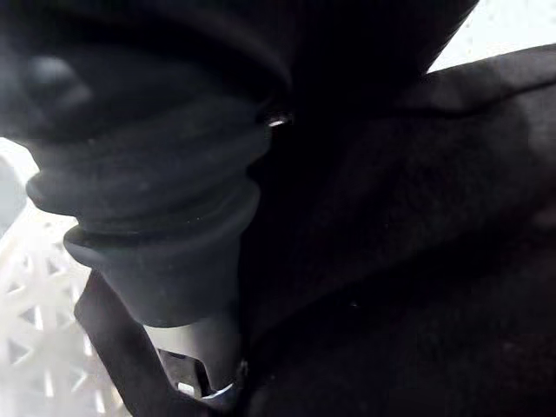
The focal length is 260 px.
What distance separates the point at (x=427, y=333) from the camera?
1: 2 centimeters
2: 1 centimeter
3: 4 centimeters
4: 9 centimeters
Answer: 4
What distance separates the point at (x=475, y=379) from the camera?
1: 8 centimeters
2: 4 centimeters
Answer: 1
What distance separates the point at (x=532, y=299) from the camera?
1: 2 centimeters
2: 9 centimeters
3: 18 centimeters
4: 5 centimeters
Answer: 2
